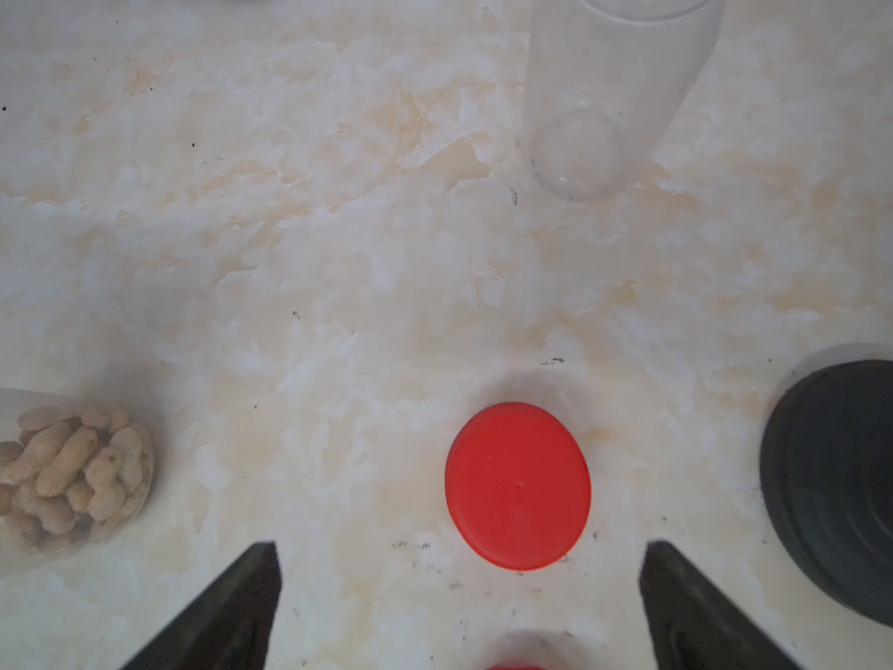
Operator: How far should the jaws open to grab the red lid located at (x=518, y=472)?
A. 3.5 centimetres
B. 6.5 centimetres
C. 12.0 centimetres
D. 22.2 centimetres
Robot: B
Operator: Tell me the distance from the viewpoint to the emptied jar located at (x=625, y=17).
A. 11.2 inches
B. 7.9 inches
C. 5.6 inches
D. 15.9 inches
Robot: C
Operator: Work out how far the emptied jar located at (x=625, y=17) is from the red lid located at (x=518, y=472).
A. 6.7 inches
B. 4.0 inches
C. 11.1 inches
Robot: A
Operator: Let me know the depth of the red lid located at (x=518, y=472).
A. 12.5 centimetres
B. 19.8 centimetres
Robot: B
